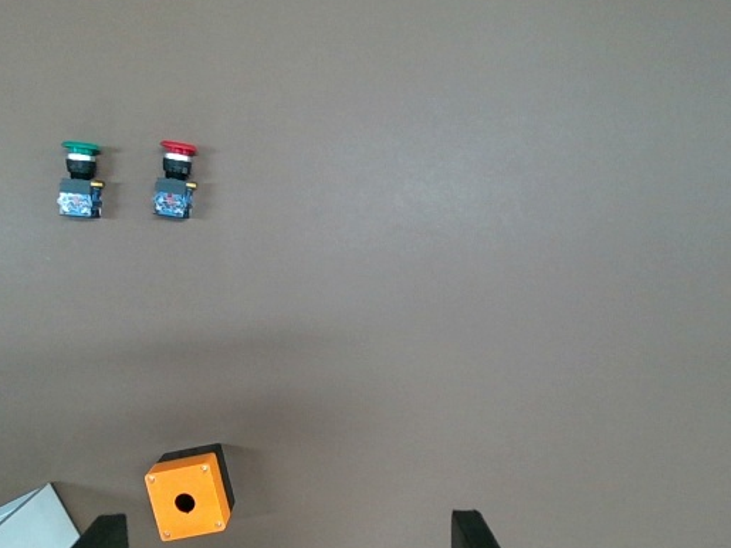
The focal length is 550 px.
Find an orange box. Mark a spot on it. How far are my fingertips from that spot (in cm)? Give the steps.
Where the fingertips would meet: pixel (290, 521), depth ≈ 16.4 cm
Orange box: pixel (189, 489), depth ≈ 58.3 cm
Forward = object depth - fingertip depth = 58.3 - 16.4 = 41.9 cm
Right of the fingertips ≈ -13.5 cm
Down from the fingertips ≈ 11.8 cm
Total distance = √(forward² + right² + down²) = √(41.9² + (-13.5)² + 11.8²) = 45.6 cm
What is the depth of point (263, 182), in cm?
60.1
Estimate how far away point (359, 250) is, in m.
0.61
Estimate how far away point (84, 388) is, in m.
0.63
